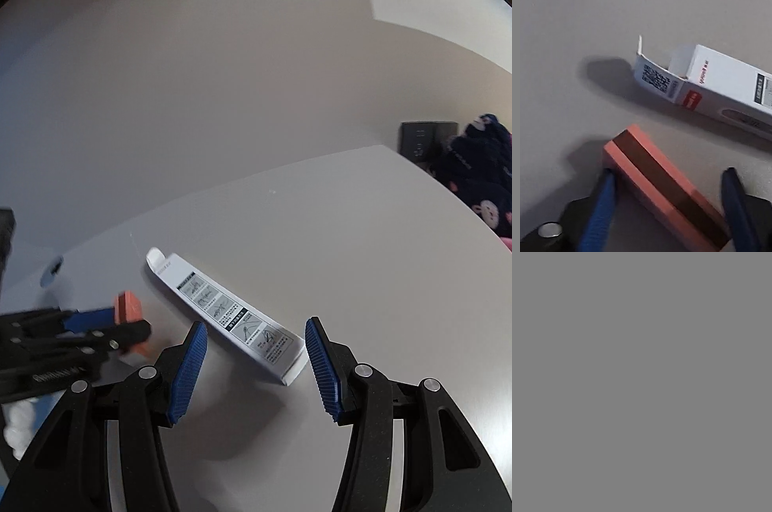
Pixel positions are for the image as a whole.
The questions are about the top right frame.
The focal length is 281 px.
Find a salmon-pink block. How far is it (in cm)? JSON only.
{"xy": [665, 195], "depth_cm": 10.9}
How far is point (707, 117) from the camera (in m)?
0.153
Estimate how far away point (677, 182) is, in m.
0.112
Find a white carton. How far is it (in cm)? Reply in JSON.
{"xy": [756, 107], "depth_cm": 13.3}
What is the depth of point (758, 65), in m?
0.181
